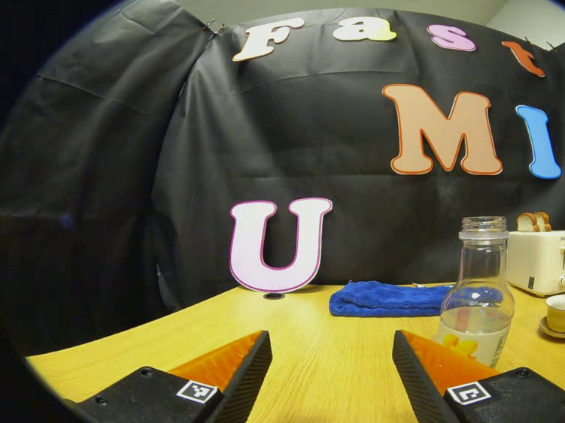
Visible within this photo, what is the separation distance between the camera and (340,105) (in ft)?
1.973

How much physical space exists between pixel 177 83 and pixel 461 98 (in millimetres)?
947

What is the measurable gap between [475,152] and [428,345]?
25.39 inches

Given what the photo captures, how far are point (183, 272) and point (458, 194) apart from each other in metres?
0.812

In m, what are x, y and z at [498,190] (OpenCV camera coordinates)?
(0.586, -0.084, 0.468)

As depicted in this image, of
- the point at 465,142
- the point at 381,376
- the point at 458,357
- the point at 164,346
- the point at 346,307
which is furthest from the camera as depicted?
the point at 465,142

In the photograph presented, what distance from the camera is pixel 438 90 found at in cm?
51.3

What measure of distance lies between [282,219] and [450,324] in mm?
535

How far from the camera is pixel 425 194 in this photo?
0.536 meters

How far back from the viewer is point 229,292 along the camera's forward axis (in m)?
0.563

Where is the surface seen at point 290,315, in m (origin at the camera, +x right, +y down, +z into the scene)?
(0.006, 0.210, 0.396)

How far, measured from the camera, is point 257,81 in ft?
2.243

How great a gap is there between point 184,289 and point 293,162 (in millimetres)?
522

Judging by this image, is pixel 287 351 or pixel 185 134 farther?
pixel 185 134

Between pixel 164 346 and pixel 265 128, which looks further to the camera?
pixel 265 128

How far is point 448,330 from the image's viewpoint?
0.386 feet

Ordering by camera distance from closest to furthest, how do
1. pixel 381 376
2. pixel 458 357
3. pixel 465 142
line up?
pixel 458 357 < pixel 381 376 < pixel 465 142

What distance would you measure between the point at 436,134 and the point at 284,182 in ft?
1.447

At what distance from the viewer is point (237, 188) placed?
663 mm

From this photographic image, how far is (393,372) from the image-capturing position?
0.179 metres

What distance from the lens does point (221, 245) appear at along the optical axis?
2.111 feet

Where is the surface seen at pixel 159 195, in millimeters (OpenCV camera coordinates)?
(-396, -62, 696)
